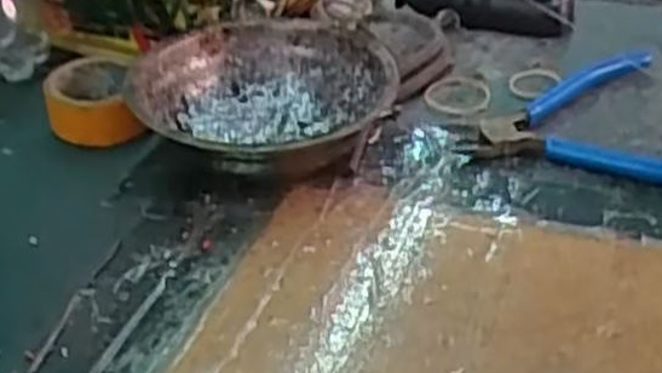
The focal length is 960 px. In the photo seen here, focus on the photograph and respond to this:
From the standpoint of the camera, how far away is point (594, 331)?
1.192 feet

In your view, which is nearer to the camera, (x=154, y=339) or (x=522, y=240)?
(x=154, y=339)

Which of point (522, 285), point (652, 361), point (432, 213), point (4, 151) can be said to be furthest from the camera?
point (4, 151)

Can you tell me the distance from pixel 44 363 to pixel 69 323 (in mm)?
21

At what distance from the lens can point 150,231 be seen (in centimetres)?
42.9

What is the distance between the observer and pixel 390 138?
494mm

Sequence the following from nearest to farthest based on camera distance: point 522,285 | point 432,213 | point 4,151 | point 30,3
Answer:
1. point 522,285
2. point 432,213
3. point 4,151
4. point 30,3

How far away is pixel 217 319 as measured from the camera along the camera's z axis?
373mm

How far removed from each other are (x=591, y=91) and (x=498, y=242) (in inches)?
6.28

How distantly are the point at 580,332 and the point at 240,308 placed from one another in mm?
132

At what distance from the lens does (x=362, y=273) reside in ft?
1.276

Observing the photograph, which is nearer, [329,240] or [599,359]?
[599,359]

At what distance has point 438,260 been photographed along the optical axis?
1.314 feet

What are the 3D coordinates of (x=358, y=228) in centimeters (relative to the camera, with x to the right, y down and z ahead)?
(1.2, 1.8, 42.1)

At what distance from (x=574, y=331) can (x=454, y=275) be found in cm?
5.6

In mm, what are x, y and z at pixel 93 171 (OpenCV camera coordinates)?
(-116, -7, 478)

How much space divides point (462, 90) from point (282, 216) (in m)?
0.159

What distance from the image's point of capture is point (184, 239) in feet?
1.397

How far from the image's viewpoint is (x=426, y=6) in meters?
0.606

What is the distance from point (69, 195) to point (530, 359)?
23.1 cm

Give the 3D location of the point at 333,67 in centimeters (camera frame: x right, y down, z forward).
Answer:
(0.1, -6.3, 50.7)

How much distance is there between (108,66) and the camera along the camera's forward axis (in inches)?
20.43

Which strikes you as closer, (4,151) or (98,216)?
(98,216)
